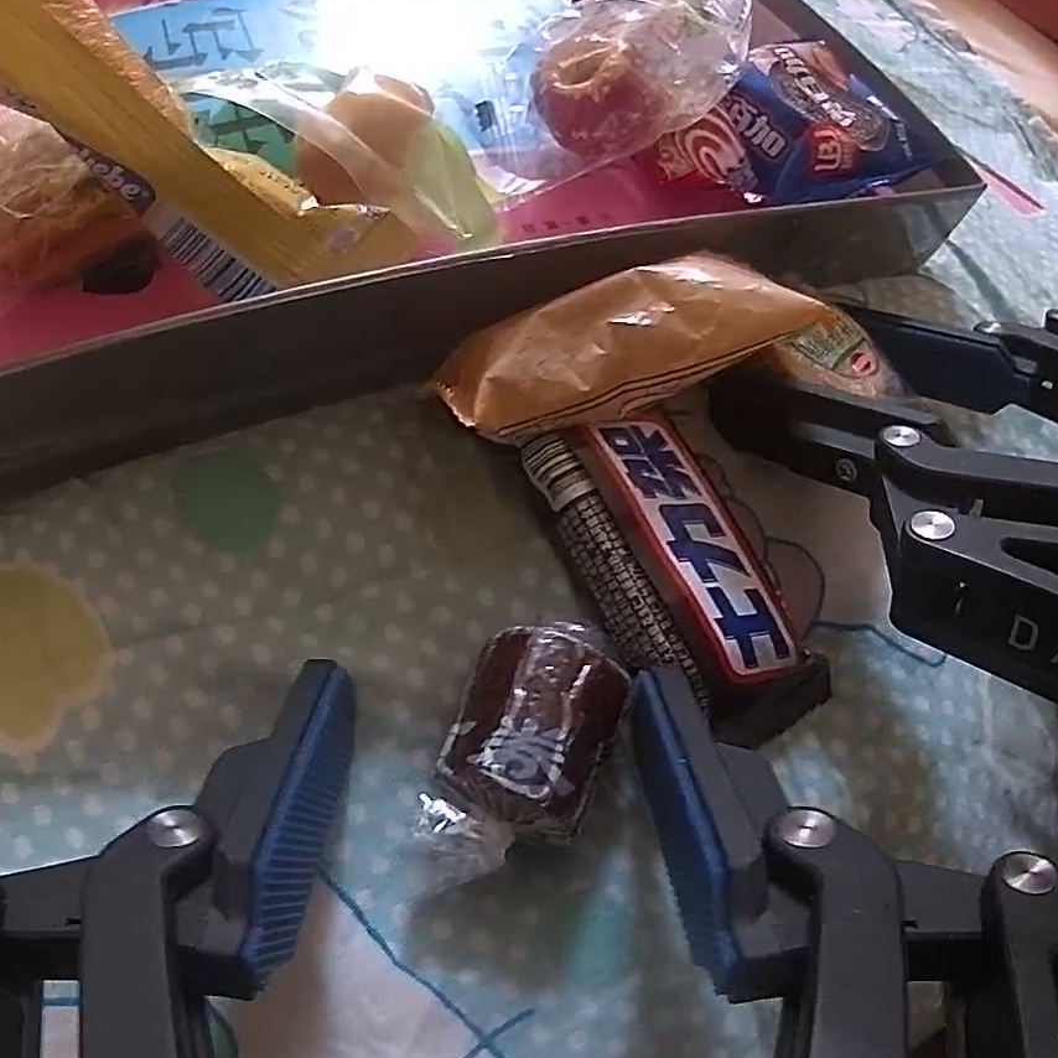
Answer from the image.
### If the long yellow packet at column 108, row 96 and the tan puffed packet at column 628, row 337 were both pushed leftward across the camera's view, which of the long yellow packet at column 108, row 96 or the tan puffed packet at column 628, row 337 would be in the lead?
The long yellow packet

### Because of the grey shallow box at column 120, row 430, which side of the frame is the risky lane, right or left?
Left

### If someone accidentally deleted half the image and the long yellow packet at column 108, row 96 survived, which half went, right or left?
Right

